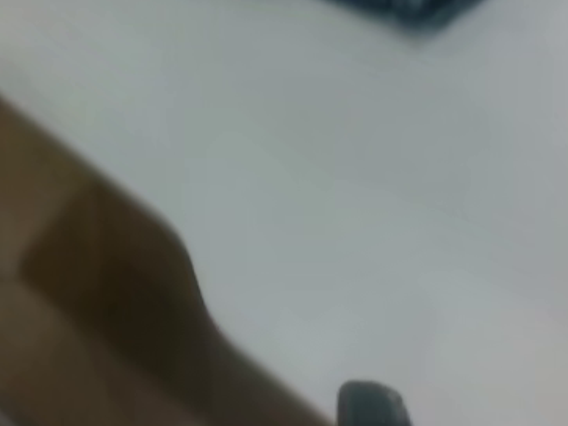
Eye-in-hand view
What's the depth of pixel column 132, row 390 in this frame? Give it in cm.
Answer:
About 127.4 cm.
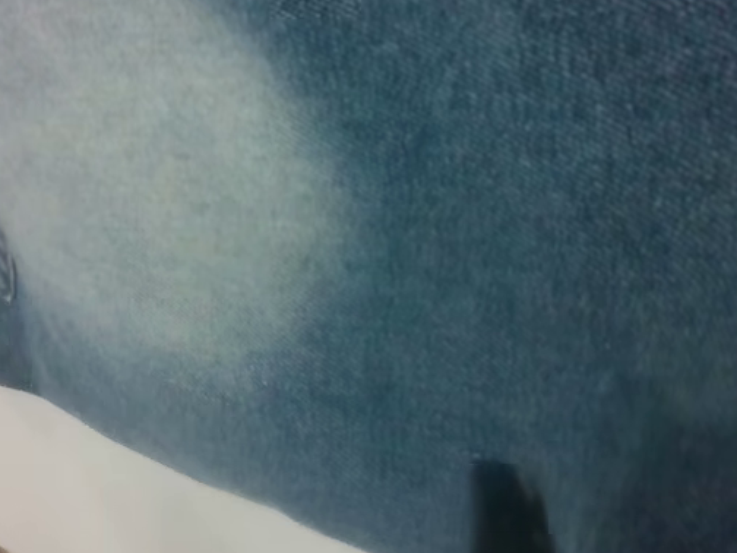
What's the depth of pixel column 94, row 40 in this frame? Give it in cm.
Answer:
About 18.3 cm.
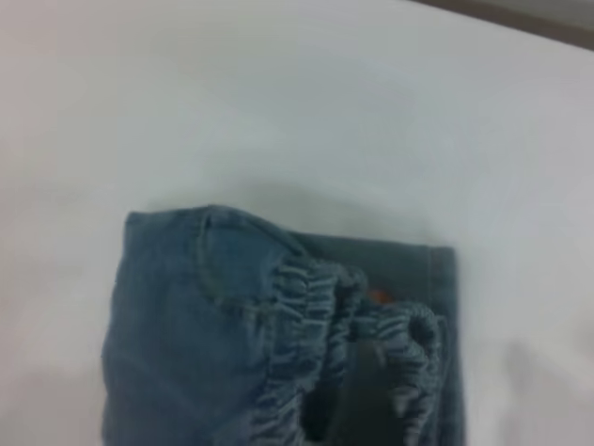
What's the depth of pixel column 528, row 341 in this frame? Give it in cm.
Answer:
About 36.9 cm.
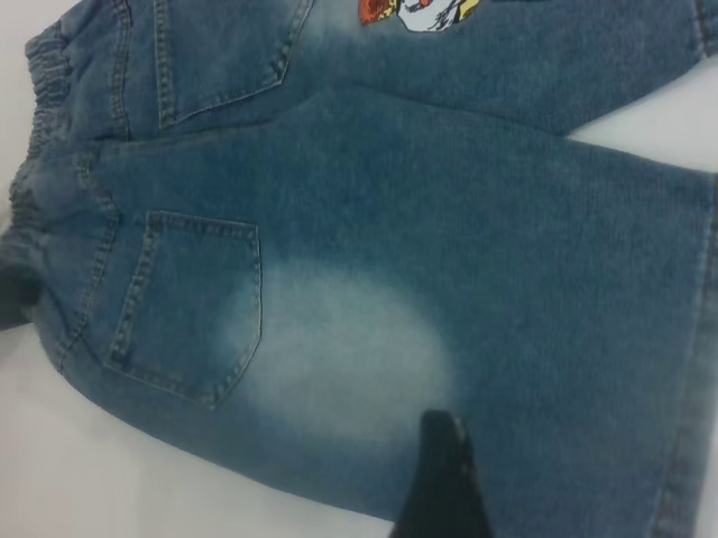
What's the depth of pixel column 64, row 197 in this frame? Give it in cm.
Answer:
About 52.4 cm.
